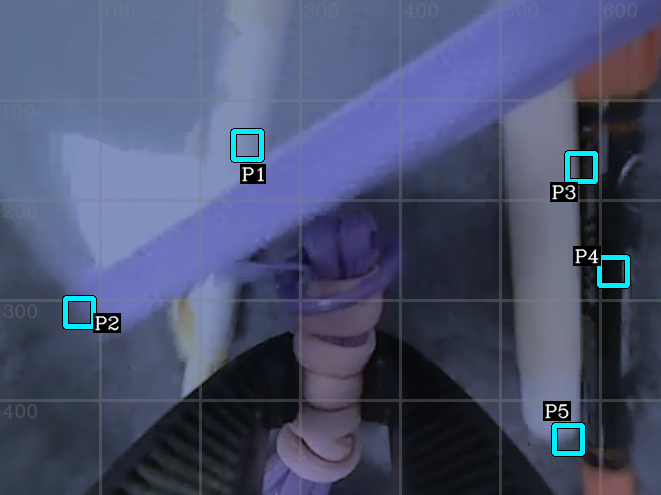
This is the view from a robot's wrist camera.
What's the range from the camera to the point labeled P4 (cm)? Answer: 10.8 cm.
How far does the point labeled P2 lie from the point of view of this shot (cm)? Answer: 13.5 cm.
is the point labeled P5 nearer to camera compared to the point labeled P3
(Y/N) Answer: N.
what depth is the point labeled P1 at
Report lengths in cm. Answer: 11.8 cm.
